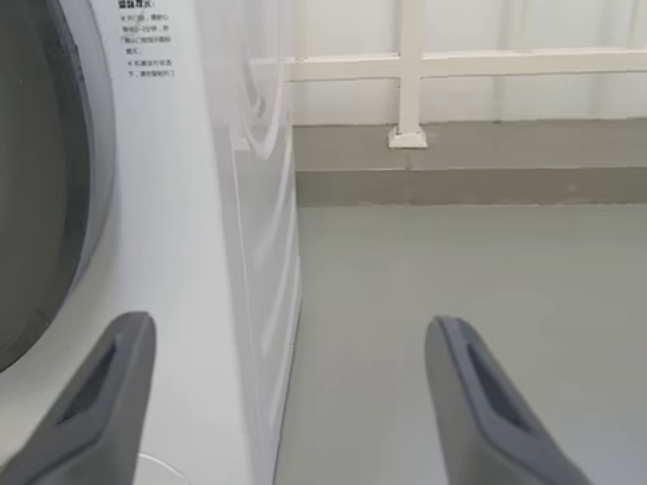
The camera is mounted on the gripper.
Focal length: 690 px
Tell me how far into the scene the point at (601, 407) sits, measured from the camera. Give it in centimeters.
77.9 cm

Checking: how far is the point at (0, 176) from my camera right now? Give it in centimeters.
41.2 cm

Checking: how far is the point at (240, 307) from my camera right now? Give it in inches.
20.4 in

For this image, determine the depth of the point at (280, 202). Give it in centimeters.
72.4 cm

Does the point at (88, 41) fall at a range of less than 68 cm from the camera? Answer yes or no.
yes

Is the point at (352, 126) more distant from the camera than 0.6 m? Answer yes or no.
yes

